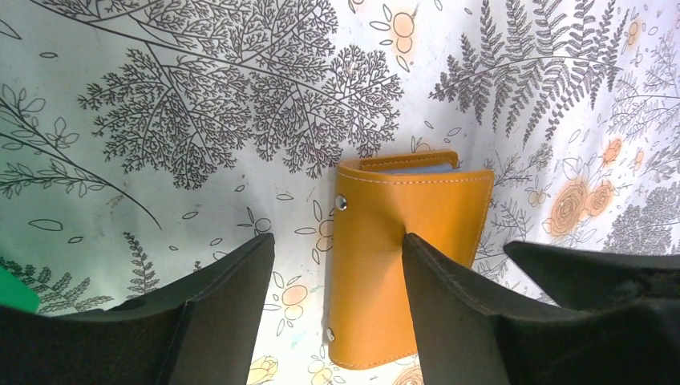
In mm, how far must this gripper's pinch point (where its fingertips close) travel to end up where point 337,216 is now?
11

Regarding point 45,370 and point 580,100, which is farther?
point 580,100

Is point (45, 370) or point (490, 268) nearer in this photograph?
point (45, 370)

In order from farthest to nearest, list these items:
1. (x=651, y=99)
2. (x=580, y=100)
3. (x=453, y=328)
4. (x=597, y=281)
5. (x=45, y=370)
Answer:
(x=651, y=99) → (x=580, y=100) → (x=597, y=281) → (x=453, y=328) → (x=45, y=370)

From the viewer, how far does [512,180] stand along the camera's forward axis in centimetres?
21.3

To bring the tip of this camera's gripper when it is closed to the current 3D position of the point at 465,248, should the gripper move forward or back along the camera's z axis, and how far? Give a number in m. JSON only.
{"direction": "forward", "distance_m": 0.023}

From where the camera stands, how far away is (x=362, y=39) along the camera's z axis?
14.1cm

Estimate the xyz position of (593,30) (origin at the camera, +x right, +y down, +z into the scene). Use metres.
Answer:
(0.151, -0.099, 0.204)

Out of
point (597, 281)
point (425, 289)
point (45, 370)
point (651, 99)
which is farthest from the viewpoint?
point (651, 99)

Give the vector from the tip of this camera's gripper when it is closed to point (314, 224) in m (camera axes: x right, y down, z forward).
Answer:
(-0.010, -0.006, 0.010)

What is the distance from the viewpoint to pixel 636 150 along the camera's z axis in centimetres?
27.1

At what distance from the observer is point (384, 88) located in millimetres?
153

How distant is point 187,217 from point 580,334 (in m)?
0.126

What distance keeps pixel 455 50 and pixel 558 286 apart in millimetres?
154

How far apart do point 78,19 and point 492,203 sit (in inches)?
8.30

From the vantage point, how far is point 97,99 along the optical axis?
0.354 ft

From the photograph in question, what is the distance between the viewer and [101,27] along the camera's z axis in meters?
0.103

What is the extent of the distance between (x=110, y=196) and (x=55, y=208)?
1.6cm

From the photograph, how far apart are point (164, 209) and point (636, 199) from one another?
0.366m

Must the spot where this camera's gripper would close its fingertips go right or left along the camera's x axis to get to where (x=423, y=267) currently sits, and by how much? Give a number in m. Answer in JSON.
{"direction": "right", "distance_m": 0.029}

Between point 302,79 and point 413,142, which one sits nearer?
point 302,79

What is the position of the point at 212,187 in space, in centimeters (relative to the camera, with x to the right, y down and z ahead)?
(-5.0, -0.3, 13.3)

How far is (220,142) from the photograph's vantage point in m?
0.129

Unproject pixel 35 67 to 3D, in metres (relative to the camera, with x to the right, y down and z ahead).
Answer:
(-0.089, -0.037, 0.099)

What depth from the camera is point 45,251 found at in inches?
4.51

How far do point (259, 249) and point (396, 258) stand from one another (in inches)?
2.46

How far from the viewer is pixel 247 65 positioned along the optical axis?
4.91 inches
